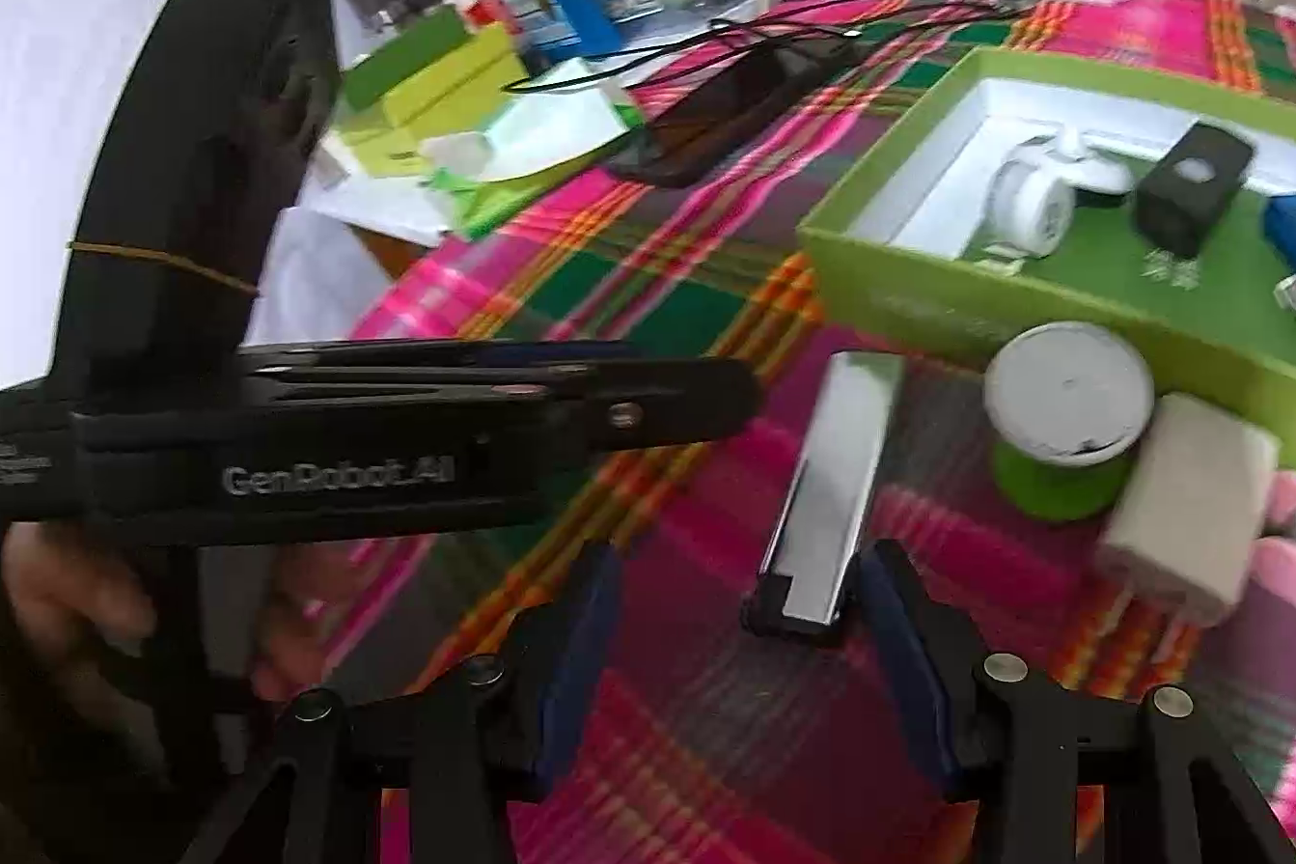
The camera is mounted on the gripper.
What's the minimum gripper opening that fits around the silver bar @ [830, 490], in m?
Approximately 0.019 m.
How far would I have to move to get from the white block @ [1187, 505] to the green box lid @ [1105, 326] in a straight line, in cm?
Approximately 4.1 cm.
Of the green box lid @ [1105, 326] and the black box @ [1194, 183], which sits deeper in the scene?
The black box.
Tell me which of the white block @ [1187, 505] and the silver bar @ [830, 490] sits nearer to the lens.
The white block.
